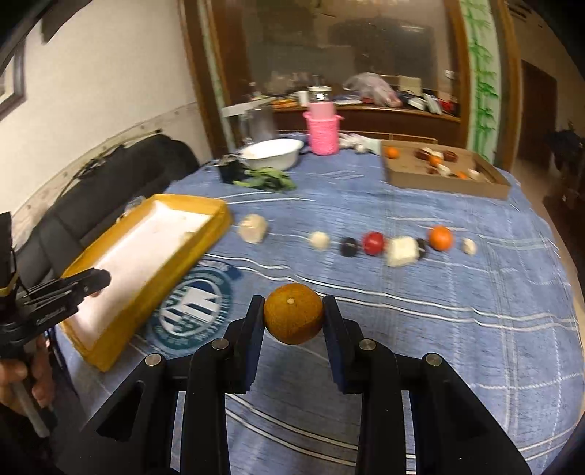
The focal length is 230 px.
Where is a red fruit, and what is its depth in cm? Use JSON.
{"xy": [374, 242], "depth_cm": 25.6}
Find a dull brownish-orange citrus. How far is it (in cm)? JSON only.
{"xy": [293, 319], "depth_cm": 9.9}
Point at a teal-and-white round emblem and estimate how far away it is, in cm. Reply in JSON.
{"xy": [194, 307], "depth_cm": 24.3}
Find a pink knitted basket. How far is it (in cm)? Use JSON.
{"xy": [323, 132], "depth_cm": 51.2}
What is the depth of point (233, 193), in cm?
42.1
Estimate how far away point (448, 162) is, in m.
0.451
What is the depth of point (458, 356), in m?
0.148
